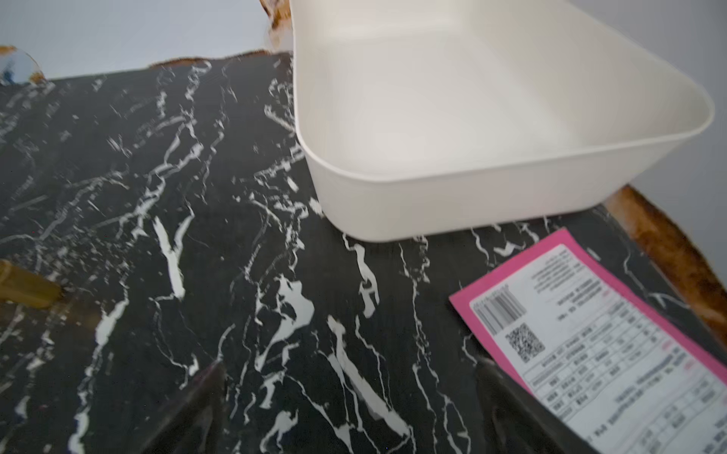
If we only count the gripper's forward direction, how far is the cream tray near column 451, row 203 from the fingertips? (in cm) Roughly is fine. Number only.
9
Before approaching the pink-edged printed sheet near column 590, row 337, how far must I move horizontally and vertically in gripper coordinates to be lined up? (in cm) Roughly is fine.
15 right, then 4 down
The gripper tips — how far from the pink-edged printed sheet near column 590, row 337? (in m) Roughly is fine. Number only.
0.16
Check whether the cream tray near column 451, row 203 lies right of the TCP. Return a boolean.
true
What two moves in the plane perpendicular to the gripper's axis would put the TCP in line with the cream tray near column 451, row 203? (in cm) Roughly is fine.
6 right, then 3 up
